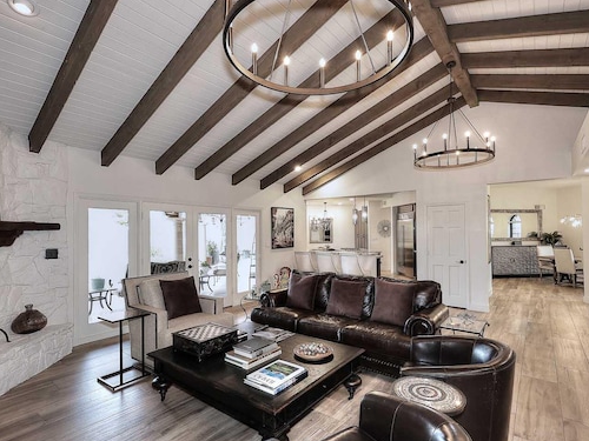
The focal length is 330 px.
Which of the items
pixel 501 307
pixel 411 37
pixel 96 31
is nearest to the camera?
pixel 411 37

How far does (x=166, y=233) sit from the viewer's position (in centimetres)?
560

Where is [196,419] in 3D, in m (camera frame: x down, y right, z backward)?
(1.63, -0.80, -2.64)

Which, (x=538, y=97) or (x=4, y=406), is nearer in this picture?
(x=4, y=406)

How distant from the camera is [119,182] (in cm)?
500

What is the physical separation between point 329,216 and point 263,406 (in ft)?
28.8

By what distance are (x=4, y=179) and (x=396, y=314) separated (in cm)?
474

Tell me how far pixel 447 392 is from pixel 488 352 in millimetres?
599

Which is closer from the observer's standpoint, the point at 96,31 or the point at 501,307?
the point at 96,31

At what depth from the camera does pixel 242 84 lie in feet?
12.9

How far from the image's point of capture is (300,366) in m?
2.49

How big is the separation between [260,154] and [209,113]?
191cm

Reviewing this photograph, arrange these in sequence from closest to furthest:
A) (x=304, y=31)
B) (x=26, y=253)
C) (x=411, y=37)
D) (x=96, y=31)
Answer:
(x=411, y=37)
(x=96, y=31)
(x=304, y=31)
(x=26, y=253)

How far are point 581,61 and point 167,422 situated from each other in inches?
218

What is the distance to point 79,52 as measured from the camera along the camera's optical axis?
291cm

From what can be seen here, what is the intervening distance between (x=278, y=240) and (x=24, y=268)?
4.80 meters

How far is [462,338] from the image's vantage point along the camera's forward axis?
93.8 inches

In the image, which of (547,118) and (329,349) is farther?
(547,118)

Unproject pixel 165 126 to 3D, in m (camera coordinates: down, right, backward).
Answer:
(-1.30, -1.78, -4.55)

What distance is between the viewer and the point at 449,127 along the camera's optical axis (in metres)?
6.26

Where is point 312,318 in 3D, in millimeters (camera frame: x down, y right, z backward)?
(1200, 227, -3959)

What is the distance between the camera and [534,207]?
33.1 ft

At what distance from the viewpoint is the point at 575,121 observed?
5.18 metres
